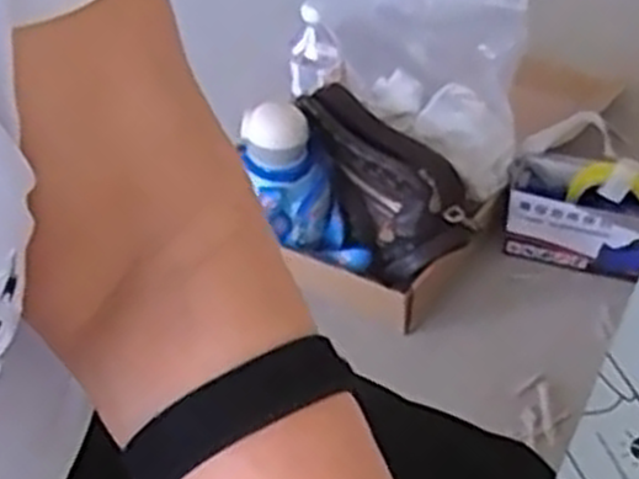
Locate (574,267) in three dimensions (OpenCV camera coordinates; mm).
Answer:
(311, 35, 1173)

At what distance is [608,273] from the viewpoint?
1.153 m

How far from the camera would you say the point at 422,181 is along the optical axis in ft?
3.509

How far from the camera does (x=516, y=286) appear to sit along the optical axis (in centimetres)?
119.0

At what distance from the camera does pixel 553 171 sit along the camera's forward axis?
3.861 ft

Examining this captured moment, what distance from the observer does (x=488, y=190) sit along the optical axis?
45.97 inches

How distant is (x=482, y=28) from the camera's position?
1.025 m

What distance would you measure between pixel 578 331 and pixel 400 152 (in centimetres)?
29.5

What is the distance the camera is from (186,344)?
29.9cm

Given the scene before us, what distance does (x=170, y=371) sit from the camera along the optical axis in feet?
0.984

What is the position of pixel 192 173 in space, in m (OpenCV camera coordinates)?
(-0.037, -0.019, 0.298)

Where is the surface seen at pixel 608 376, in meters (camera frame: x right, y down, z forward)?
(0.147, 0.069, 0.482)

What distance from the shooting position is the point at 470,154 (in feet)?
3.787
